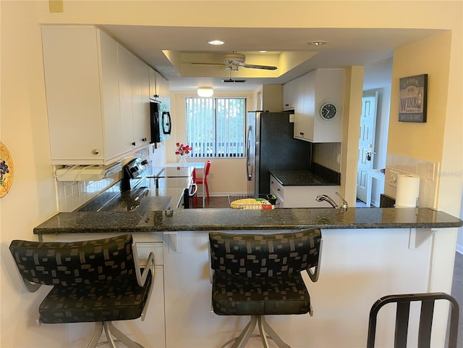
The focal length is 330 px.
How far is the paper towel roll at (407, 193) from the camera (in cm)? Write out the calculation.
Opposite edges: (407, 174), (407, 208)
Real span ≈ 20.9 cm
Apparent span = 208 - 174 = 34 px
Depth = focal length * real span / apparent span = 330 * 20.9 / 34 = 202.9 cm
